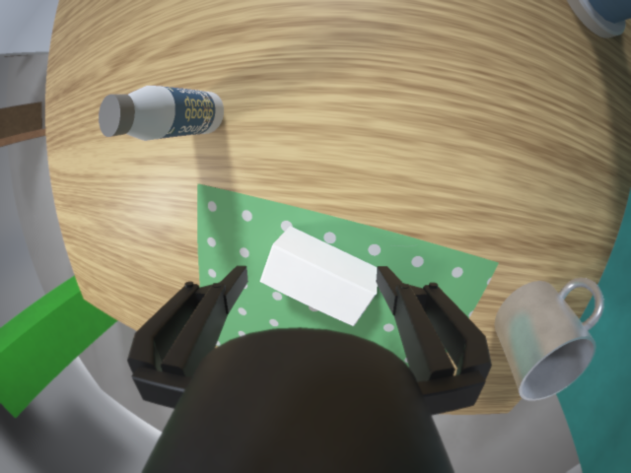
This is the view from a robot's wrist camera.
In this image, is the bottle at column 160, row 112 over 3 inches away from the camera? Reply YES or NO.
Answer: YES
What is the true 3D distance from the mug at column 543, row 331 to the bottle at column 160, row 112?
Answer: 14.0 inches
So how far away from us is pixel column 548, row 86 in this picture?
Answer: 5.6 inches
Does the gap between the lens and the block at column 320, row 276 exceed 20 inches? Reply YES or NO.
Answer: NO
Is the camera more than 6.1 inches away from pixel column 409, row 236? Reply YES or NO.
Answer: YES
